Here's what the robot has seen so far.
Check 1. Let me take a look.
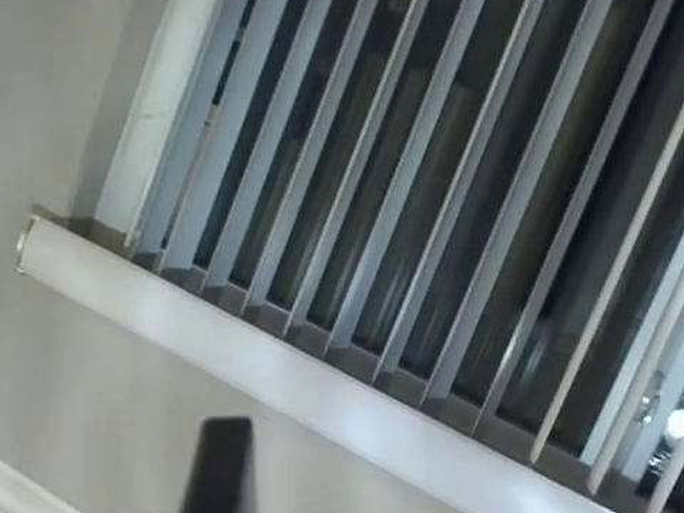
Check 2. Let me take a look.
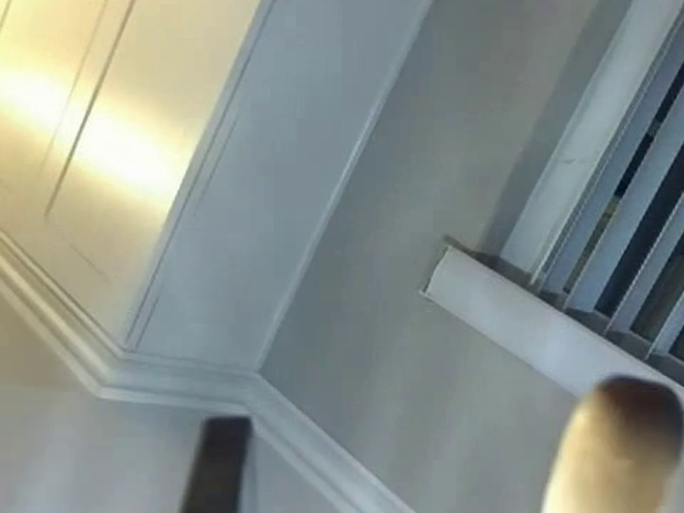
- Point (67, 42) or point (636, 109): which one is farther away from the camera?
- point (67, 42)
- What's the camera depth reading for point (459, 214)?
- 1.81 meters
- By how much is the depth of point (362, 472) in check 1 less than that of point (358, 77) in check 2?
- 0.41 meters
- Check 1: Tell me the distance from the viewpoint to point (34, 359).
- 1.75 meters
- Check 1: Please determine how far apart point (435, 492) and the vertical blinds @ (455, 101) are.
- 0.56 meters
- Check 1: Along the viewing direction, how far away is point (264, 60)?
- 1.66 meters
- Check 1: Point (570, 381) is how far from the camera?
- 1.41 meters
